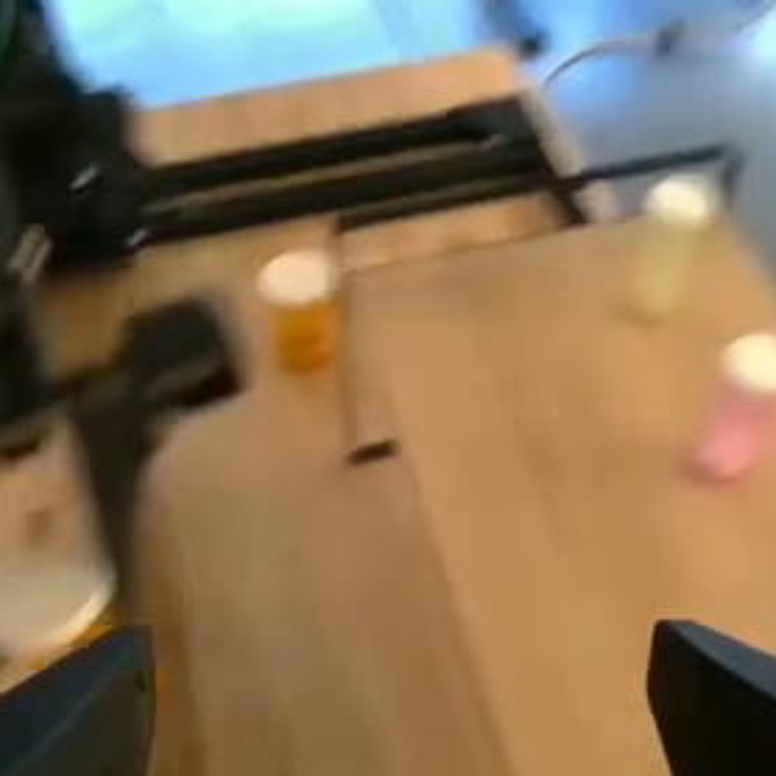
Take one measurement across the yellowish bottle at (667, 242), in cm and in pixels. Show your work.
True size ~ 6.5 cm
Endpoints: (640, 316), (694, 173)
Size in pixels = sqrt((694 - 640)**2 + (316 - 173)**2) = 153 px
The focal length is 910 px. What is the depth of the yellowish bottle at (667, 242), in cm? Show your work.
Depth = focal length * true size / size in pixels = 910 * 6.5 / 153 = 38.7 cm
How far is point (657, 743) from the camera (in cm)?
31.2
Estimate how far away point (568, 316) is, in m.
0.43
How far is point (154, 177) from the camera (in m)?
0.70
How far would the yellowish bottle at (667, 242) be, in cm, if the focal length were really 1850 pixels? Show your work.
Depth = focal length * true size / size in pixels = 1850 * 6.5 / 153 = 78.6 cm
